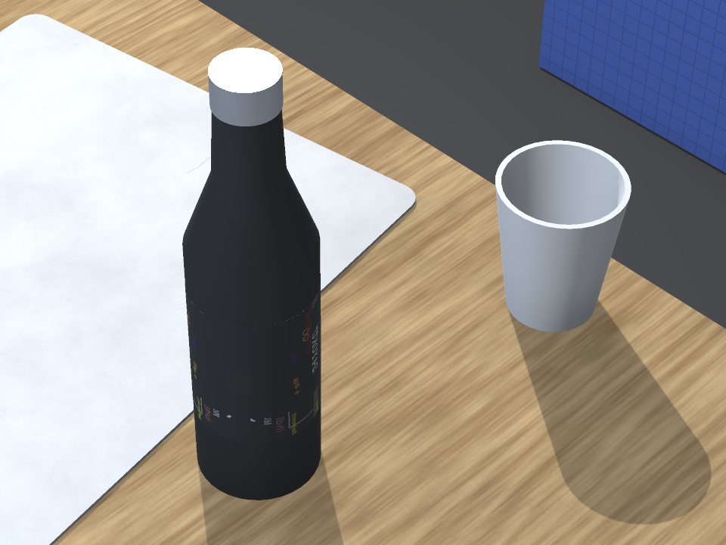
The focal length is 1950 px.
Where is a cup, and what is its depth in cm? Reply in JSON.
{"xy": [553, 254], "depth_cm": 95.8}
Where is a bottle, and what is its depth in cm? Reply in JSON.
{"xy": [252, 294], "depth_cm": 82.8}
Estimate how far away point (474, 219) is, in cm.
106.8
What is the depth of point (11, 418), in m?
0.95
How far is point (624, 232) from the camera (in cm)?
223.0
